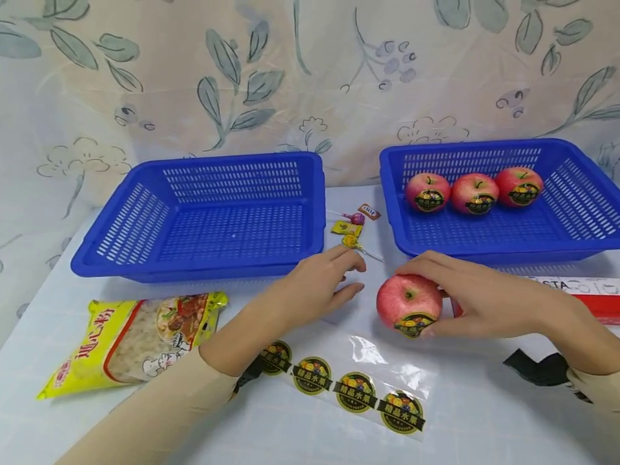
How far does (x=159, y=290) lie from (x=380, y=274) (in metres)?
0.36

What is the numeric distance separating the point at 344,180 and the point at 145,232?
0.39 meters

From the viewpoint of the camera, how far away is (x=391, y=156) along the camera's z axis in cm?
52.6

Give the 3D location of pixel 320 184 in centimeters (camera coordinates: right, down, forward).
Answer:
(1.9, -8.7, 49.5)

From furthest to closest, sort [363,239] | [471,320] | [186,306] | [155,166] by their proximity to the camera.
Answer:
[155,166] > [363,239] > [186,306] > [471,320]

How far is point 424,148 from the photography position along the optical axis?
1.798 ft

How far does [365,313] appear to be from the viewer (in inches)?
17.67

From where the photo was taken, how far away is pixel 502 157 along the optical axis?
54.5 centimetres

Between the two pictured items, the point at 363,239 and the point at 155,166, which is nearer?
the point at 363,239

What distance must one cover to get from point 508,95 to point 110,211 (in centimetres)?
67.4

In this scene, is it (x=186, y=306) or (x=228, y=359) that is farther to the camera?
(x=186, y=306)

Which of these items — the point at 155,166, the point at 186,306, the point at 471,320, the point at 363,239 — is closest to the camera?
the point at 471,320

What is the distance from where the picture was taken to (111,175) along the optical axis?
615 millimetres

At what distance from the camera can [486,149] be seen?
54.6 cm

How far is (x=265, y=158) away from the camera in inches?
23.07

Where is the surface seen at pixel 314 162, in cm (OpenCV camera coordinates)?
(0.9, -13.8, 53.7)

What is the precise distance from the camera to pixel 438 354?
0.39 metres

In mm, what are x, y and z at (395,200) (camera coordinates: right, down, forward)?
(130, -55, 449)

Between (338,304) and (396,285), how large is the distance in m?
0.08

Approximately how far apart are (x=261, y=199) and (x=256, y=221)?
0.06 metres

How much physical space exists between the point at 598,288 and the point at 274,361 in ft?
1.54

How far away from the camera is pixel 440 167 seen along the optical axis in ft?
1.84
